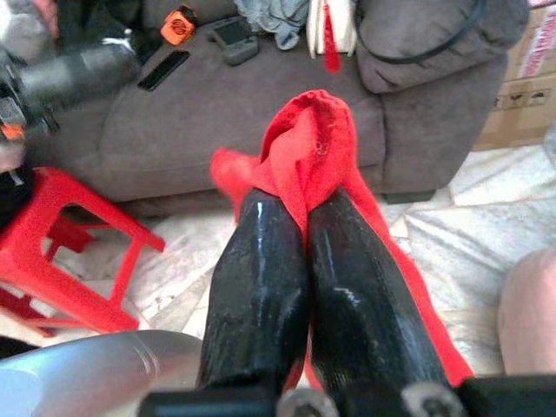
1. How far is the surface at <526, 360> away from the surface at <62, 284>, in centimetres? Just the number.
97.9
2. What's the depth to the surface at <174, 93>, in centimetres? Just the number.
92.7
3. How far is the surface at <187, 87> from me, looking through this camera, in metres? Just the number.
0.923
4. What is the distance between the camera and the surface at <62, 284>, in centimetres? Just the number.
83.1
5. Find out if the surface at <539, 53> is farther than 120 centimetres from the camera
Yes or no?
No
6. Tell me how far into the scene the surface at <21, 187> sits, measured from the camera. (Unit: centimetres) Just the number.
78.9
